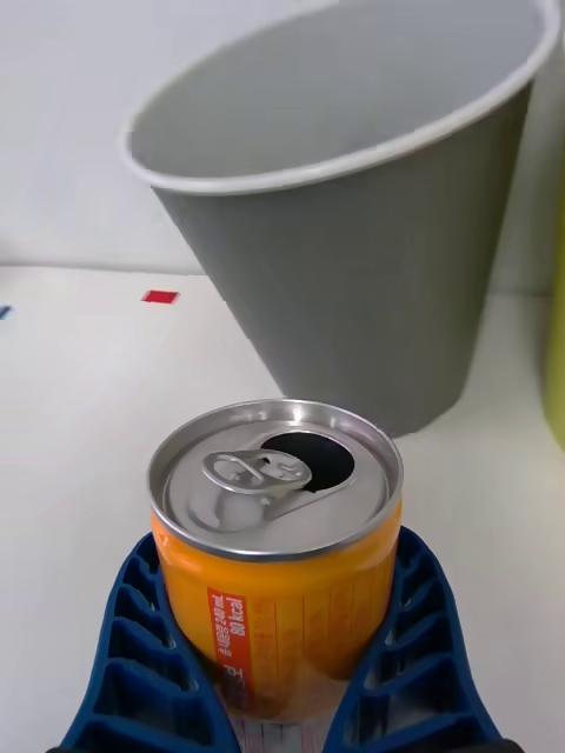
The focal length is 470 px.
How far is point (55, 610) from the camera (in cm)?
32.5
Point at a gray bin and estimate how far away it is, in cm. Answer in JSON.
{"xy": [353, 224], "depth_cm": 17.9}
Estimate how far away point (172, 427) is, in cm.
40.2
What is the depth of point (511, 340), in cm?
36.6
